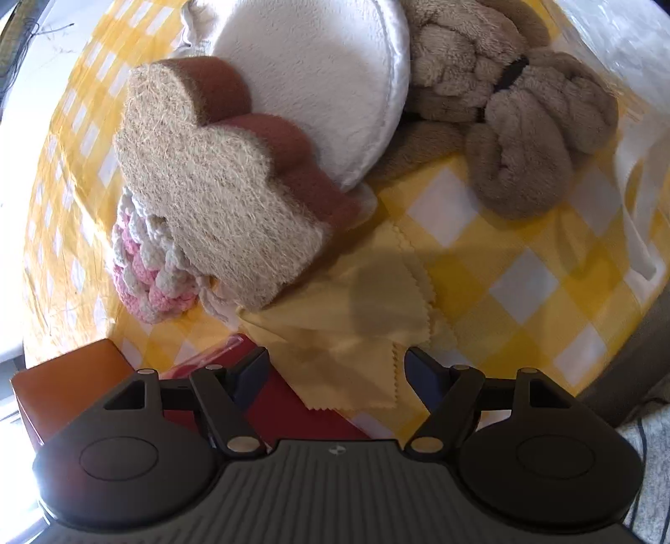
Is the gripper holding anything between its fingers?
No, nothing is held.
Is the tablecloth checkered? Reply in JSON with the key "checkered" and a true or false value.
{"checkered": true}
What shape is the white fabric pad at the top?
Round, like a disc.
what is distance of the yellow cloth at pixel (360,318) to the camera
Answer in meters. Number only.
0.14
